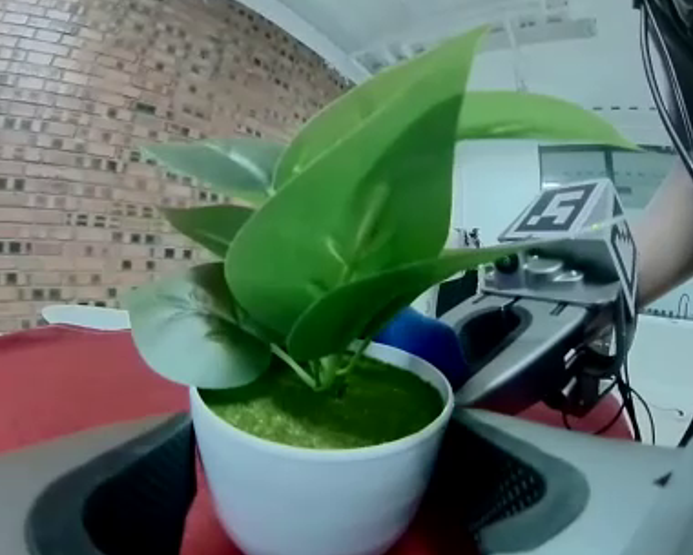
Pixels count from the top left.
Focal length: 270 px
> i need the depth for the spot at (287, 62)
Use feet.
5.7
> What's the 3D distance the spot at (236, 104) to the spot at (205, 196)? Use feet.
2.1
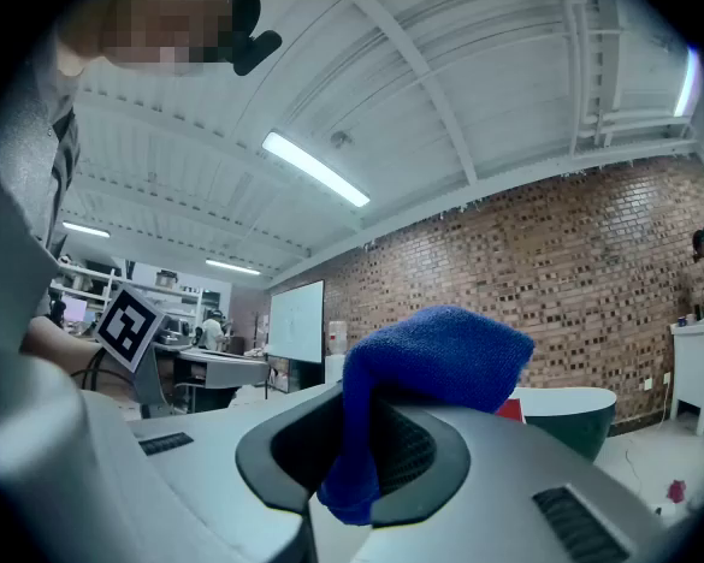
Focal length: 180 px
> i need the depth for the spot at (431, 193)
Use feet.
8.2
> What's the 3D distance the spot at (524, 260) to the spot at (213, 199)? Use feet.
14.2
